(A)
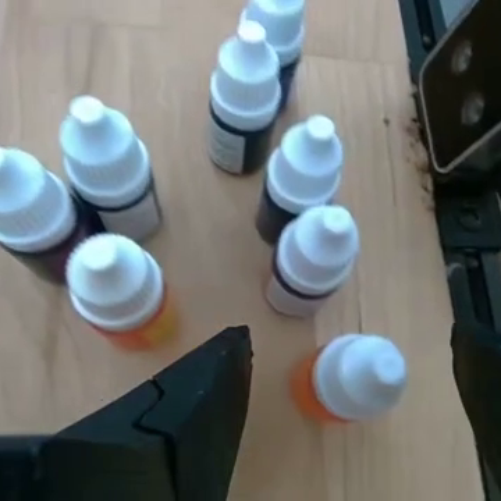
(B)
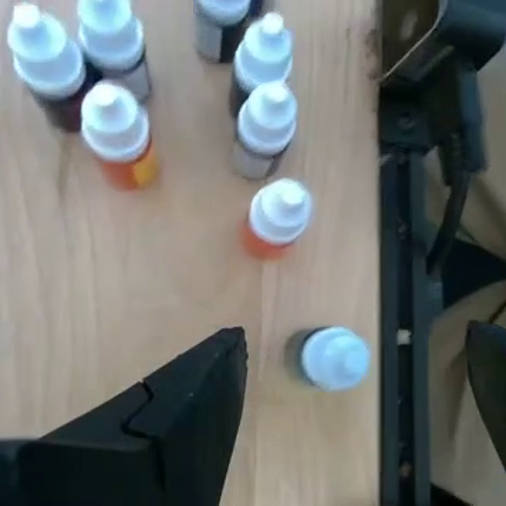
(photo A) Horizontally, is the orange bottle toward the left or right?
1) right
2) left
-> 1
